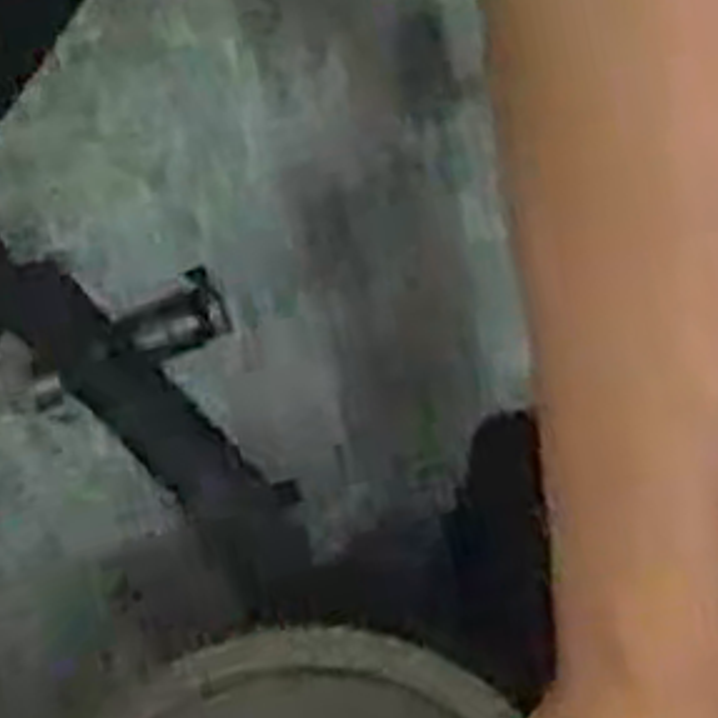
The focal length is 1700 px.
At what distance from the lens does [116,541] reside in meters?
0.655

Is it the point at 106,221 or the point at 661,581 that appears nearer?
the point at 661,581

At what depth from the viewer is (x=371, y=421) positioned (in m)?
0.654

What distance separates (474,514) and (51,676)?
16.6 centimetres

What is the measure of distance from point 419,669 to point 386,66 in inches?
12.97

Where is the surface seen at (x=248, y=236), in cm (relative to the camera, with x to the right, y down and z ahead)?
(-4.4, -4.9, 67.8)

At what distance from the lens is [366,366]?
660 millimetres

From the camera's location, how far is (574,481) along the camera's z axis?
380 mm

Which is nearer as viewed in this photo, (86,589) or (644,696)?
(644,696)

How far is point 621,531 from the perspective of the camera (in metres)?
0.375

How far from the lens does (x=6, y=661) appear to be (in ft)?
2.140

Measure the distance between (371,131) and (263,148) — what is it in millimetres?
44

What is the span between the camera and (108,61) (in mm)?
700

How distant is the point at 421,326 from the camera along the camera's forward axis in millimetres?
661

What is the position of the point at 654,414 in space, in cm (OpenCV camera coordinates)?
(6.3, 1.2, 36.1)

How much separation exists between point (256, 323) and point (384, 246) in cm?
5.8

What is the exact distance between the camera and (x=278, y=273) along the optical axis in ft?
2.207

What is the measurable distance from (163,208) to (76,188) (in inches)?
1.41

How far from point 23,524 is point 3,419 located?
40 mm

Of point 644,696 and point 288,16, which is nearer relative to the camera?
point 644,696

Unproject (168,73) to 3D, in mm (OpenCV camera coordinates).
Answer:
(-78, -117, 698)
